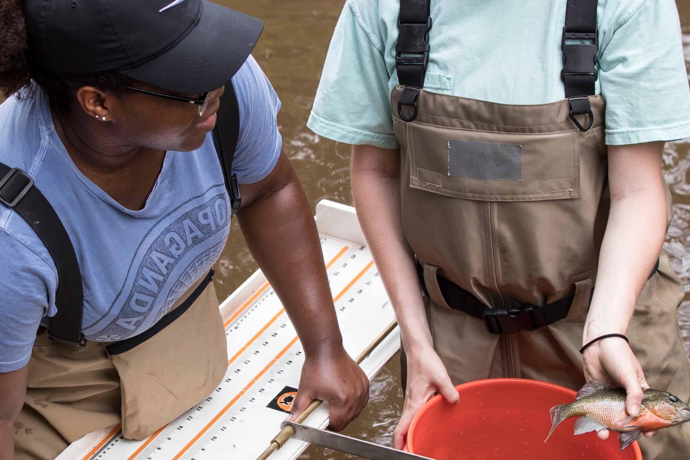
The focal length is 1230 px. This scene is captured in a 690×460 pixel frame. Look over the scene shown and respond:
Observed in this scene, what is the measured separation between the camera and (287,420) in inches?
112

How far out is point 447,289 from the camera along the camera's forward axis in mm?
2974

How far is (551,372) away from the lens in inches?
121

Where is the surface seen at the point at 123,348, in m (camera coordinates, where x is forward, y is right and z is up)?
(2.68, -0.49, -0.26)

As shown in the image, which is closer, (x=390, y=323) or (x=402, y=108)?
(x=402, y=108)

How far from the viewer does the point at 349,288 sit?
3424 millimetres

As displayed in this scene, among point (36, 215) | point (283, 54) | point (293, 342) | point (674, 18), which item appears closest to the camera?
point (36, 215)

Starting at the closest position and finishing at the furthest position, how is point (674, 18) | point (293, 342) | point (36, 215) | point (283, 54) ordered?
point (36, 215) < point (674, 18) < point (293, 342) < point (283, 54)

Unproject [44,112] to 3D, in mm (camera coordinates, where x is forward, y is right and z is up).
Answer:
(2367, -587, 230)

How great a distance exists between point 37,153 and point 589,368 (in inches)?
49.1

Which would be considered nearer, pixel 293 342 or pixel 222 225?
pixel 222 225

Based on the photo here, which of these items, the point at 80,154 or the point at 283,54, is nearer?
the point at 80,154

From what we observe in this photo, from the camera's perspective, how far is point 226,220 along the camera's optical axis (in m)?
2.71

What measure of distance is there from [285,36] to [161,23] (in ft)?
13.2

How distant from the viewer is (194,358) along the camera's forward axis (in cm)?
285

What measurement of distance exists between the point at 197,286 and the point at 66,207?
56 cm

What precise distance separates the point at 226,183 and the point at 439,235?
19.6 inches

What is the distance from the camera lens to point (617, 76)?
2617mm

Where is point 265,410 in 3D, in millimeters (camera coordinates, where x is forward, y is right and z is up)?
(2925, -190, -430)

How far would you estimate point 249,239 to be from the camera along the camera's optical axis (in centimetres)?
296

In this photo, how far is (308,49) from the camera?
19.9 feet

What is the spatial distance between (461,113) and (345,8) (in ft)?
1.13

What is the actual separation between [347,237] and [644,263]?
1154 millimetres
